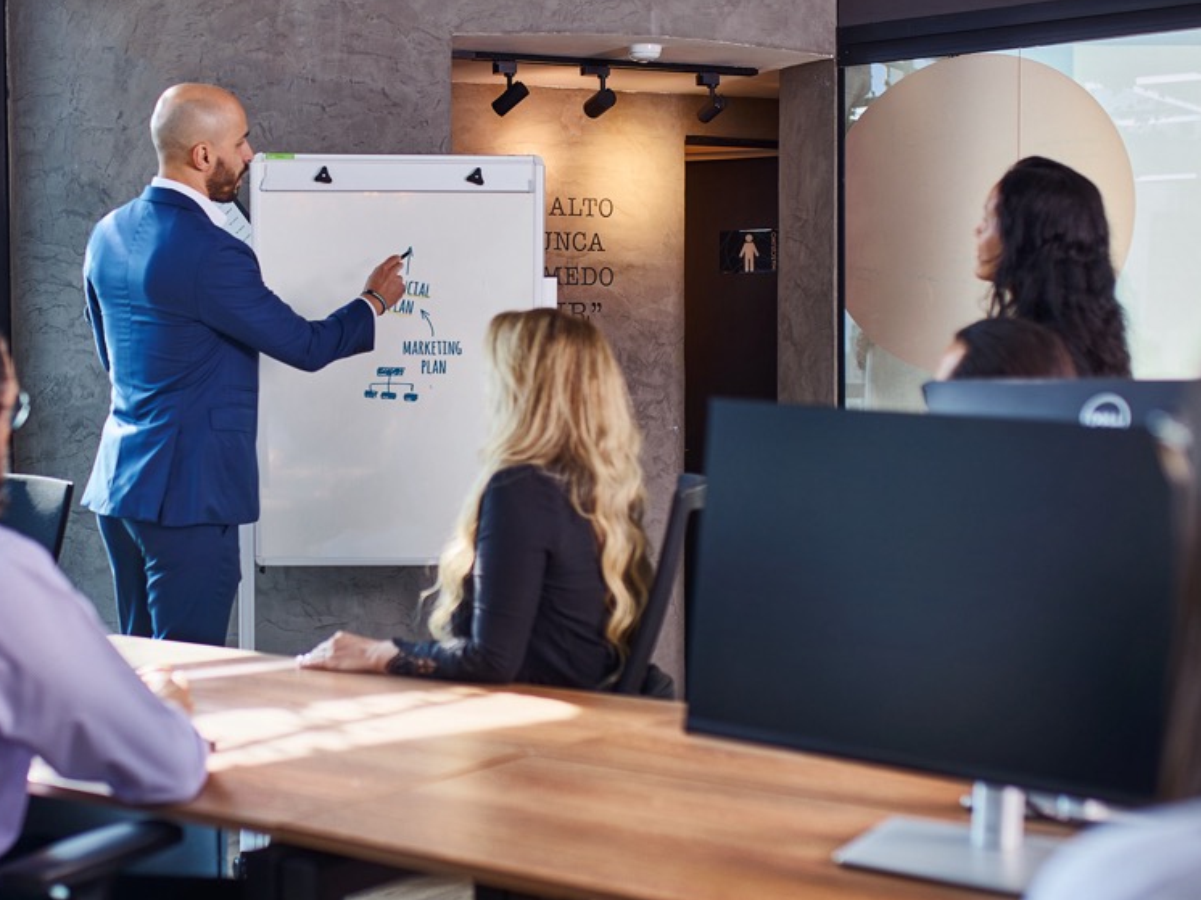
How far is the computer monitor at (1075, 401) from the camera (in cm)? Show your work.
Endpoints: (925, 401), (1189, 404)
True size: about 32.0 cm
Apparent size = sqrt((1189 - 925)^2 + (404 - 401)^2) = 264 px
Focal length: about 1820 px
Distance from the camera = focal length * true size / apparent size = 1820 * 32.0 / 264 = 220.6 cm
